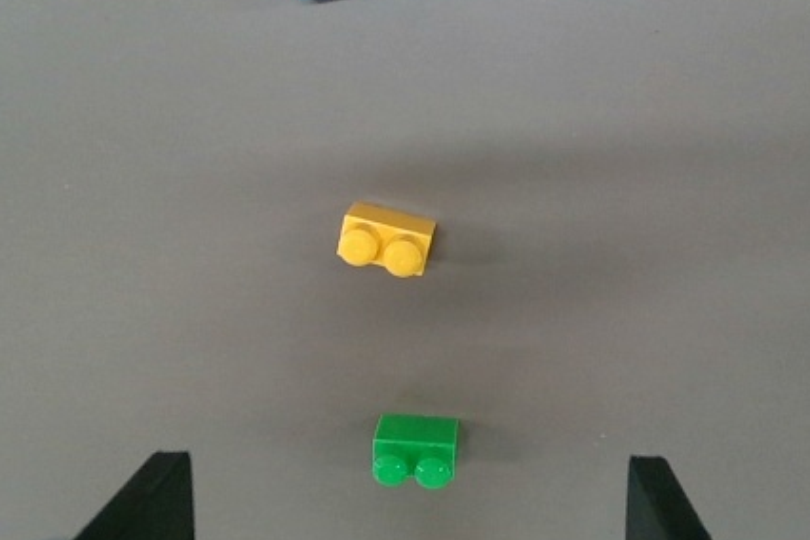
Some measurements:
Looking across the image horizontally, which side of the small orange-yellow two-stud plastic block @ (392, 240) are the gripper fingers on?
Right
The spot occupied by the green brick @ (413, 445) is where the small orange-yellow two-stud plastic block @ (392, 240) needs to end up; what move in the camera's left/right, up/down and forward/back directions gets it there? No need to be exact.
Right 1cm; down 16cm; forward 5cm
